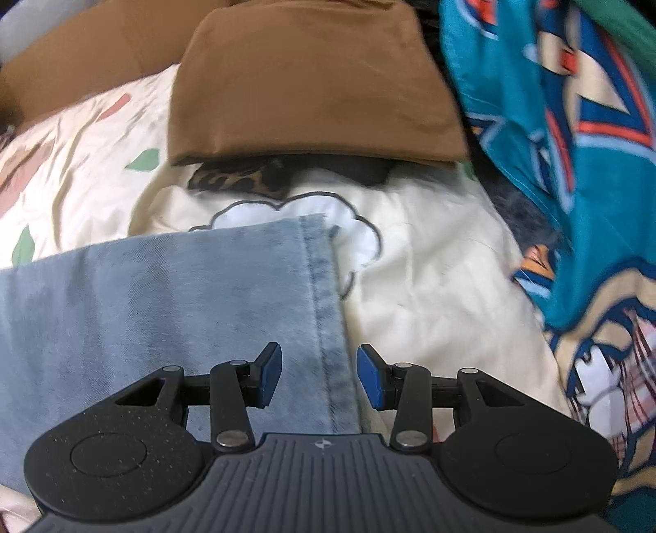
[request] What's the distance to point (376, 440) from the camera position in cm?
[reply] 5.5 centimetres.
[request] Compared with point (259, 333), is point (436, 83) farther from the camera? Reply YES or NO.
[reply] YES.
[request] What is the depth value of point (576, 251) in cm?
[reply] 14.2 centimetres.
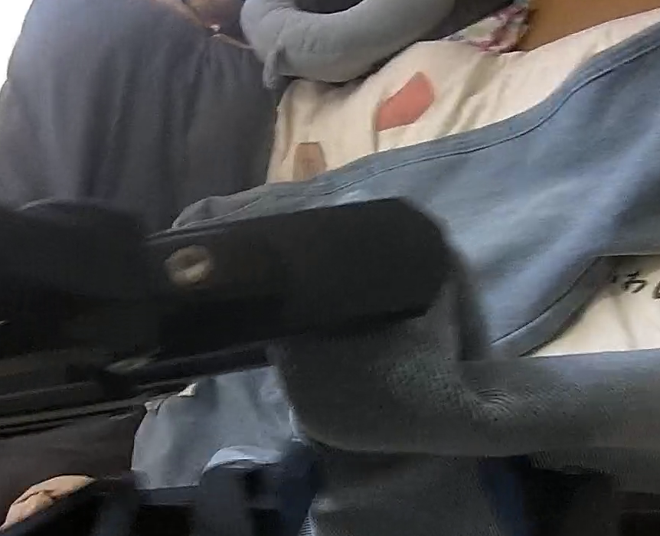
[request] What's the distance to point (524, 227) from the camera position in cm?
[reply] 42.8 centimetres.
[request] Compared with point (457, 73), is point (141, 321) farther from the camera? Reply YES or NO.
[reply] NO.
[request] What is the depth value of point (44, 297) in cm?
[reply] 5.7 centimetres.
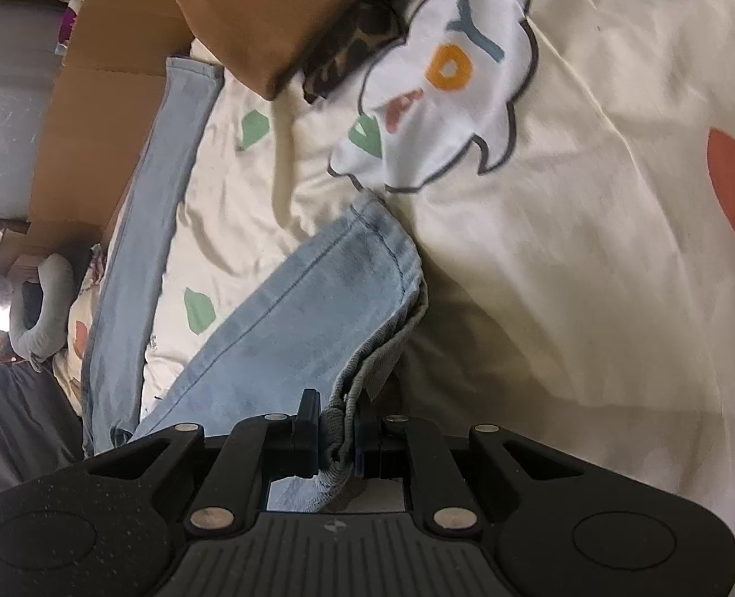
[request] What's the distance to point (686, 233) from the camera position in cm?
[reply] 12.9 centimetres.
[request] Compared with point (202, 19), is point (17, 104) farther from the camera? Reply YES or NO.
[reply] YES.
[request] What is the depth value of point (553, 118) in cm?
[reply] 17.2 centimetres.
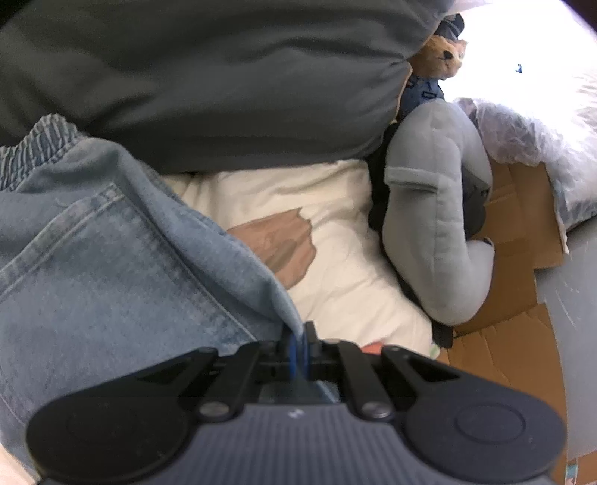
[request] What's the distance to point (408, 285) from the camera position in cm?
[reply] 28.3 centimetres.
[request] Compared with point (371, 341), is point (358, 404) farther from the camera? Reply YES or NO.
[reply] NO.
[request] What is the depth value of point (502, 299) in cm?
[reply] 37.0 centimetres.
